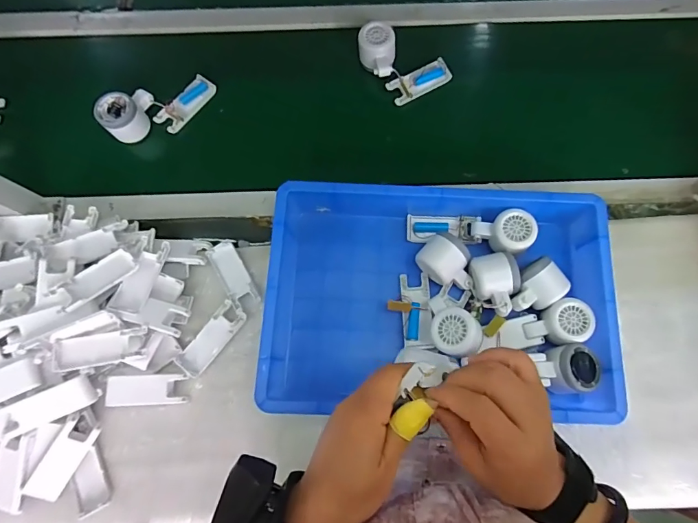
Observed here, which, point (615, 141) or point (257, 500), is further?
point (615, 141)

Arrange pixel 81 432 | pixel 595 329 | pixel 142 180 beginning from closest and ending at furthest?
1. pixel 595 329
2. pixel 81 432
3. pixel 142 180

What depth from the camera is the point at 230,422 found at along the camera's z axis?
57.0 centimetres

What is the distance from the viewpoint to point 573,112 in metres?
0.67

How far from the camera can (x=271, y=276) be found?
52.4 centimetres

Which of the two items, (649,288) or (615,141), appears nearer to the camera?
(649,288)

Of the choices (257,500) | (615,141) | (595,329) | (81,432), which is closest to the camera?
(257,500)

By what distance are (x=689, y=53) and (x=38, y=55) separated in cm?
107.7

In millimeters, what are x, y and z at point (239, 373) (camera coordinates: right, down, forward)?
(-144, 150, 579)

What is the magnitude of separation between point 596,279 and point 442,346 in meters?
0.22

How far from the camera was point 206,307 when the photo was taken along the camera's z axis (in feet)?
1.99

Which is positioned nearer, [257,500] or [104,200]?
[257,500]

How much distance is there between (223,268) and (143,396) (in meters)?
0.19

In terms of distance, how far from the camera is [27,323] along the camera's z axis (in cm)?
54.5

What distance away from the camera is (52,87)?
2.424 ft

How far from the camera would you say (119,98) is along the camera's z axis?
2.172 feet

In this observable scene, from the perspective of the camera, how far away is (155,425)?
575mm

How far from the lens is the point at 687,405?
52.2cm

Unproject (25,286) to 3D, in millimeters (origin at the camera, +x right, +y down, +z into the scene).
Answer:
(-403, 32, 568)

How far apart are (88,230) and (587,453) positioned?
2.412 ft

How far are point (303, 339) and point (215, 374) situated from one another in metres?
0.13

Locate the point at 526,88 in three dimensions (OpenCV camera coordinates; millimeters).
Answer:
(317, -307, 717)

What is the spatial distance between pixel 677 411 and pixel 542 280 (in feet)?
0.84
